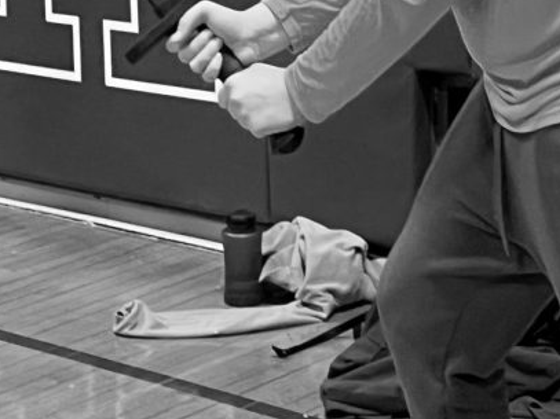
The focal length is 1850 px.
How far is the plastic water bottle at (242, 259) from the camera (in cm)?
427.0
